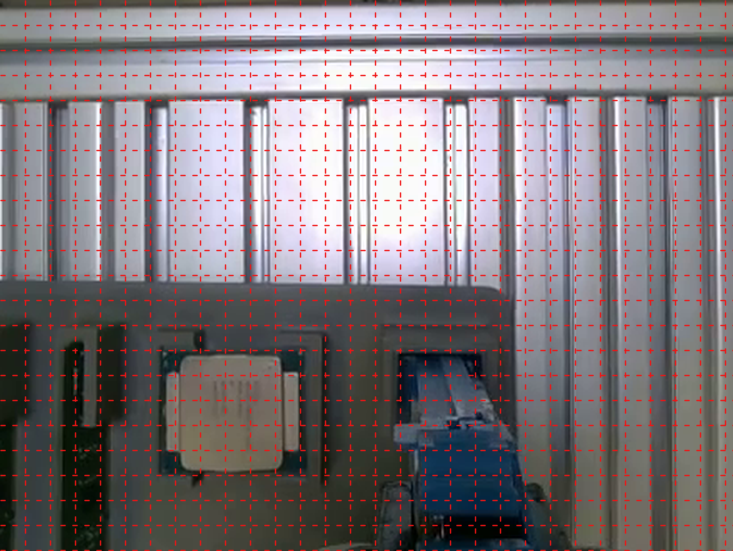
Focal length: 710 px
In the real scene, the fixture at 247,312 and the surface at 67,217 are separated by 84 millimetres, point to point.
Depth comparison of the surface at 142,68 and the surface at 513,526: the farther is the surface at 142,68.
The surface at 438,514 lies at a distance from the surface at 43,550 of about 226 millimetres.
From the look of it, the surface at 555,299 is 274 millimetres from the camera.
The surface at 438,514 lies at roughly 111 millimetres from the camera.
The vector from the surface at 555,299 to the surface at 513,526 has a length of 174 millimetres.
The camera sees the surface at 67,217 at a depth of 285 millimetres.
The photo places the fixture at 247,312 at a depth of 273 millimetres.
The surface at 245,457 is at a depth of 262 millimetres.
